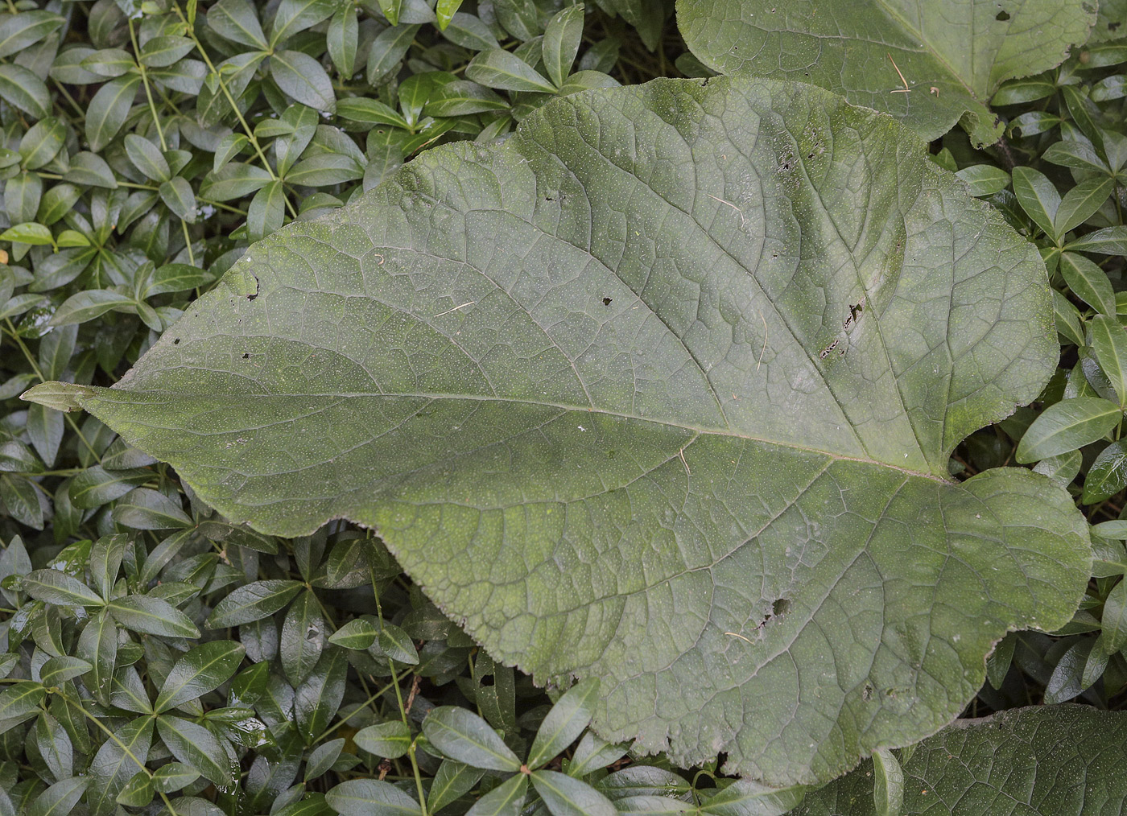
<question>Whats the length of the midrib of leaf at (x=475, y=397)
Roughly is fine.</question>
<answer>23 centimeters</answer>
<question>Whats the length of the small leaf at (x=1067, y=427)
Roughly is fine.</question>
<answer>3 centimeters</answer>
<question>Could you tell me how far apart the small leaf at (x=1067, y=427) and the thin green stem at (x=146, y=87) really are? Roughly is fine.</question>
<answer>33 centimeters</answer>
